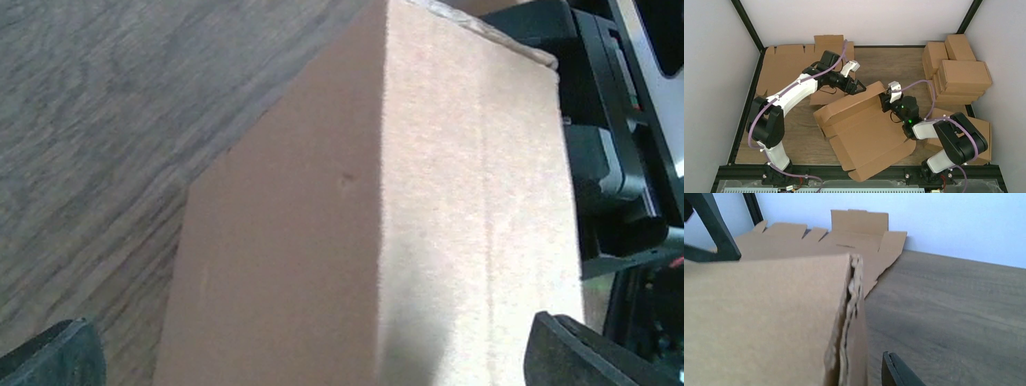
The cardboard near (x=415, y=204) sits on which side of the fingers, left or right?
right
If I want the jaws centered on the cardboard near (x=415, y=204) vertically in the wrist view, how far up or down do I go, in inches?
up by 0.5
